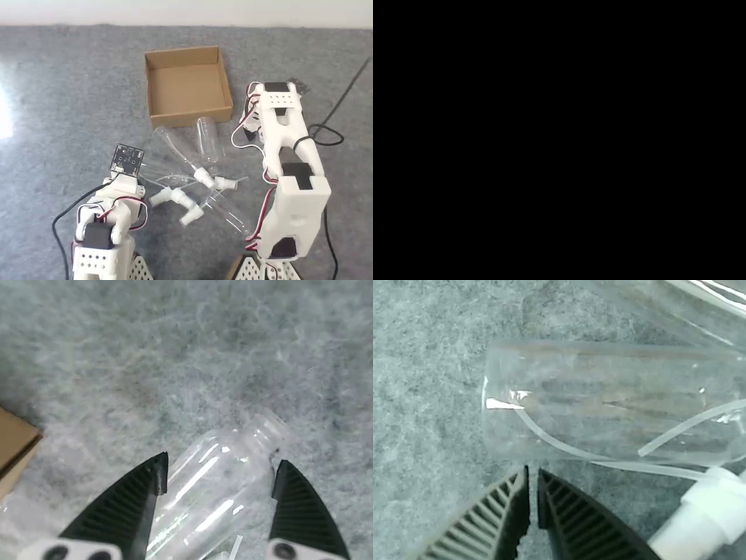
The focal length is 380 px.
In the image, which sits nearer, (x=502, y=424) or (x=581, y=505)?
(x=581, y=505)

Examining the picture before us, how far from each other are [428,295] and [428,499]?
0.097m

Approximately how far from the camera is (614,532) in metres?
0.100

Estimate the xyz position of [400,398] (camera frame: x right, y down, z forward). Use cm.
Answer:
(-7.3, -1.0, 17.8)

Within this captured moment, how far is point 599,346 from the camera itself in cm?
16.6

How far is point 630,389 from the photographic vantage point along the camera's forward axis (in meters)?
0.155

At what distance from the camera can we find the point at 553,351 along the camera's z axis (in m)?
0.167

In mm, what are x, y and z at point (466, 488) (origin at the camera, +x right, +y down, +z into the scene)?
(-41, 30, 167)

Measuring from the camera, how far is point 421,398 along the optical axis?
177 mm

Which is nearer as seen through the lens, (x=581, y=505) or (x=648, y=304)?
(x=581, y=505)

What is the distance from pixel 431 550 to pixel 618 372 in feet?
0.328

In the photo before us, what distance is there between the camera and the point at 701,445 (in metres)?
0.151

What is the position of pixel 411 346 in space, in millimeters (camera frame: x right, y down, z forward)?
(-70, -34, 183)

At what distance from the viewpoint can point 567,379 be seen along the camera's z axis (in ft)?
0.525

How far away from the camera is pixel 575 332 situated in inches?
6.74

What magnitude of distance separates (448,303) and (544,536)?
0.382ft

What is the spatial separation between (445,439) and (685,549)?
0.110m

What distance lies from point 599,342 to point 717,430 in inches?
2.45

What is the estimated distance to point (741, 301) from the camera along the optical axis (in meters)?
0.155

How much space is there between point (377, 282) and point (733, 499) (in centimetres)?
19.0
